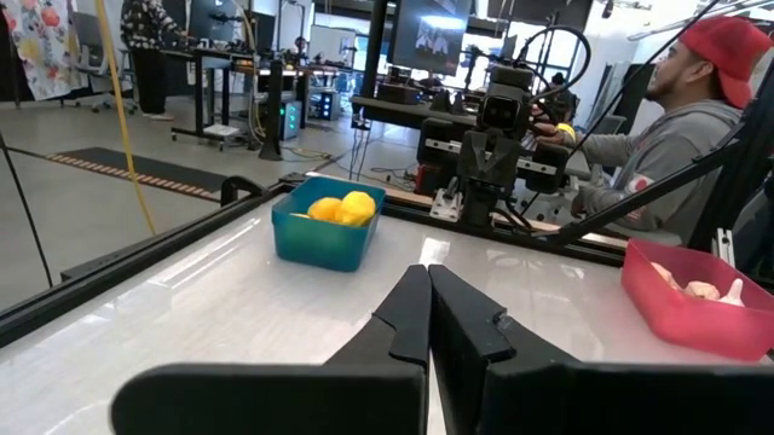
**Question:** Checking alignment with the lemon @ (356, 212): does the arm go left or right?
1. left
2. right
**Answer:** 1

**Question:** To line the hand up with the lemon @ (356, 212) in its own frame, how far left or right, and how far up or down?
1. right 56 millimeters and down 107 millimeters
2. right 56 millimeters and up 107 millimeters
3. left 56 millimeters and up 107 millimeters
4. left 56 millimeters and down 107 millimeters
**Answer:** 4

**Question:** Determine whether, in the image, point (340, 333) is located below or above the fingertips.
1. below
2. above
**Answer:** 1

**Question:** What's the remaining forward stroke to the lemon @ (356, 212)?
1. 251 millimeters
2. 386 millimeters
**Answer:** 2

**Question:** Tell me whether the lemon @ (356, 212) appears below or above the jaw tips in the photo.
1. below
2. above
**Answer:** 2

